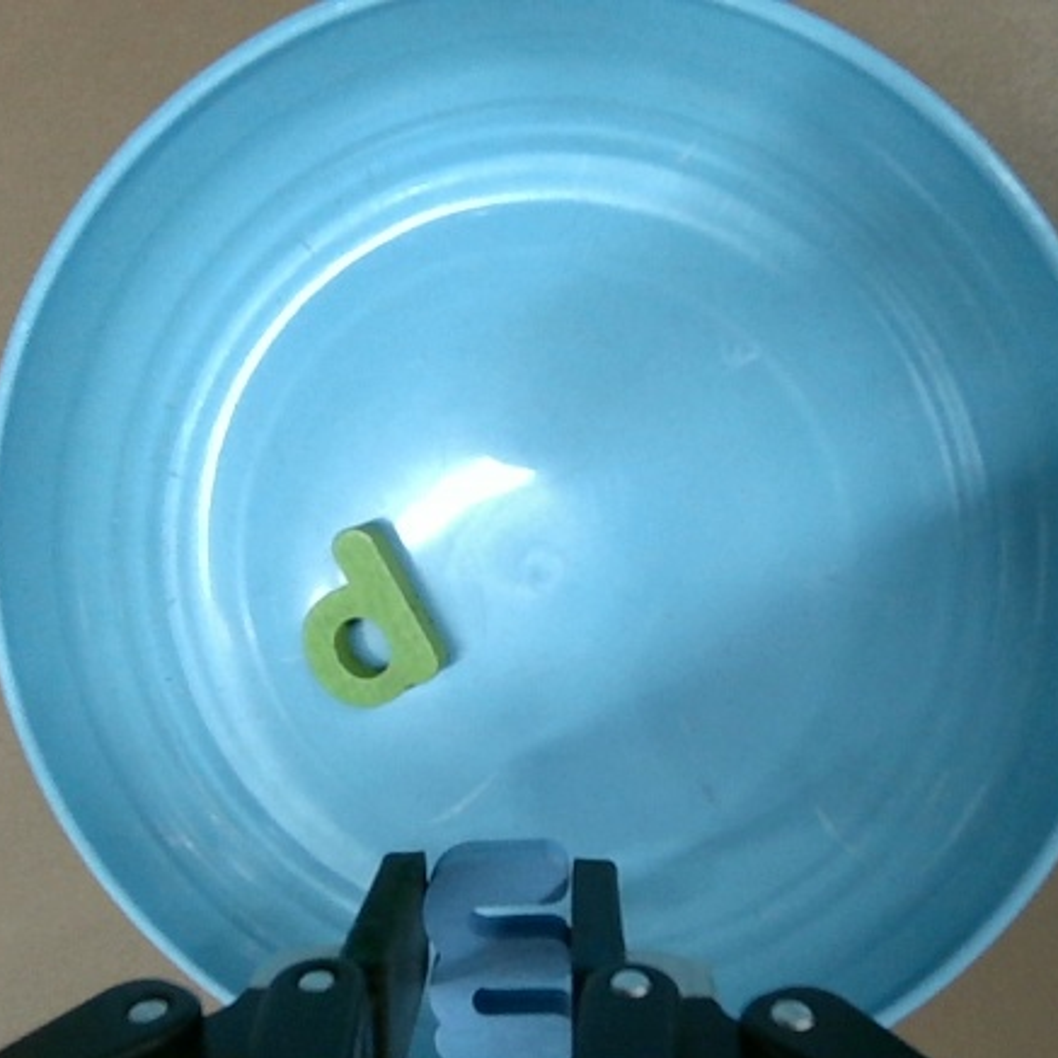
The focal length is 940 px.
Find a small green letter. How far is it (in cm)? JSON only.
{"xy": [378, 594], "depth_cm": 17.8}
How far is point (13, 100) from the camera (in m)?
0.18
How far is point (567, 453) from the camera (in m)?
0.18
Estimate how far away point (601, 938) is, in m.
0.13
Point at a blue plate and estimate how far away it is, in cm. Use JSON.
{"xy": [710, 369], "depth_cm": 17.0}
